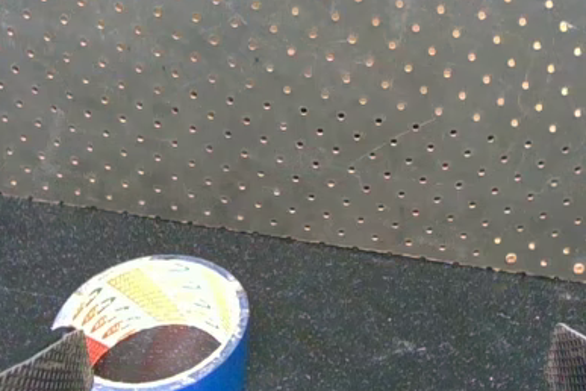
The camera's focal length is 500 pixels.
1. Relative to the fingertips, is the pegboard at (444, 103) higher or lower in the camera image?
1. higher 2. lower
1
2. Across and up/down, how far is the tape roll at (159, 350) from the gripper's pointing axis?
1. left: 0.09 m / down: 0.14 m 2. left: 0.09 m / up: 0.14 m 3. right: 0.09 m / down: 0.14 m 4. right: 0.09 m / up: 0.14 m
1
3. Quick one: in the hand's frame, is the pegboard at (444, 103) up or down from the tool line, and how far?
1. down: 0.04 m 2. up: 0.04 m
1
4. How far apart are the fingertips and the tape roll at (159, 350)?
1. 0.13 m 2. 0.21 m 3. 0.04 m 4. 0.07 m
2
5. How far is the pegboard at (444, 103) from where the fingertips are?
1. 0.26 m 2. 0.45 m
1
